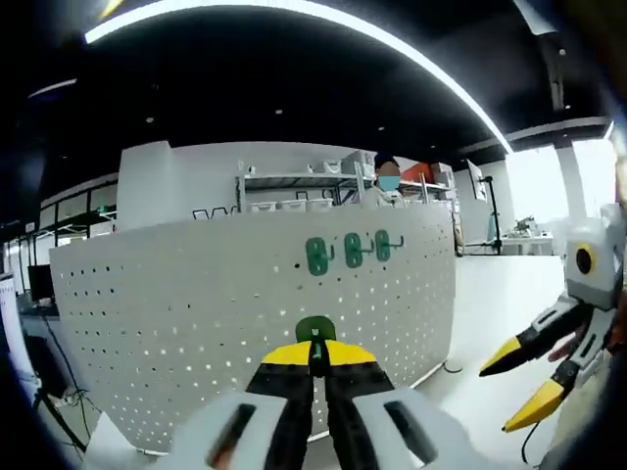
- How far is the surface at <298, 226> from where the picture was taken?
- Somewhere near 237 millimeters.
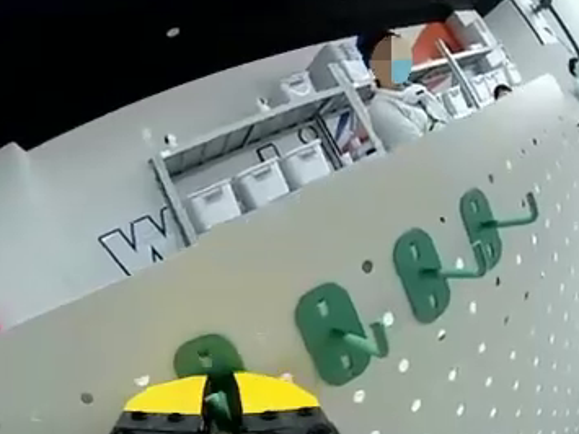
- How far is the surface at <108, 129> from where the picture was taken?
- Somewhere near 2497 millimeters.
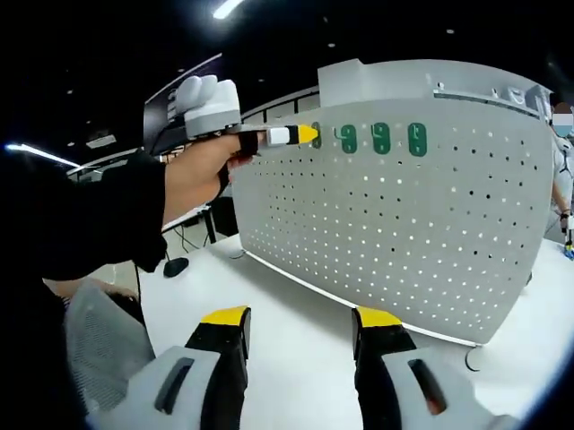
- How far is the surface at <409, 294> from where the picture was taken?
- Somewhere near 256 millimeters.
